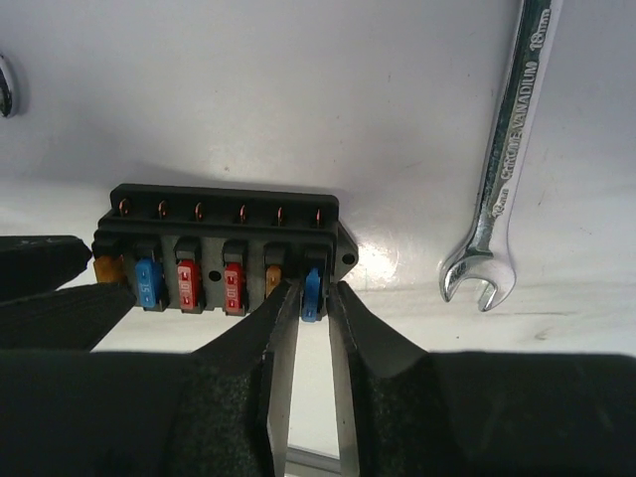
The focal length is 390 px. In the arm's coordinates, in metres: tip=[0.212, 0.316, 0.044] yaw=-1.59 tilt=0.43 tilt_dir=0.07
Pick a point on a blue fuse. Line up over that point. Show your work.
Blue fuse: at (312, 282)
Going straight down, the gripper lands at: (306, 287)
Offset right in the picture ≈ 0.003 m
Offset up in the picture ≈ 0.002 m
Picture right, in the arm's axes = (cos(yaw), sin(yaw)) = (cos(-1.59), sin(-1.59)) = (-0.019, -1.000)
Picture up, in the arm's axes = (-sin(yaw), cos(yaw)) = (1.000, -0.019)
Move = offset right × picture right + offset up × picture up = 0.003 × (-0.019, -1.000) + 0.002 × (1.000, -0.019) = (0.002, -0.003) m
Goal = tip + move = (0.212, 0.316) + (0.002, -0.003) = (0.214, 0.313) m
Distance to move = √(0.002² + (-0.003)²) = 0.004 m
Already lined up (within 0.02 m)? 0.004 < 0.02, so yes
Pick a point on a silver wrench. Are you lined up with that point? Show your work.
Silver wrench: at (482, 257)
Going straight down, the gripper lands at: (306, 287)
Offset right in the picture ≈ 0.077 m
Offset up in the picture ≈ -0.003 m
Picture right, in the arm's axes = (cos(yaw), sin(yaw)) = (cos(-1.59), sin(-1.59)) = (-0.019, -1.000)
Picture up, in the arm's axes = (-sin(yaw), cos(yaw)) = (1.000, -0.019)
Move = offset right × picture right + offset up × picture up = 0.077 × (-0.019, -1.000) + (-0.003) × (1.000, -0.019) = (-0.004, -0.077) m
Goal = tip + move = (0.212, 0.316) + (-0.004, -0.077) = (0.208, 0.239) m
Distance to move = √((-0.004)² + (-0.077)²) = 0.077 m
Lined up (within 0.02 m)? 0.077 ≥ 0.02, so no
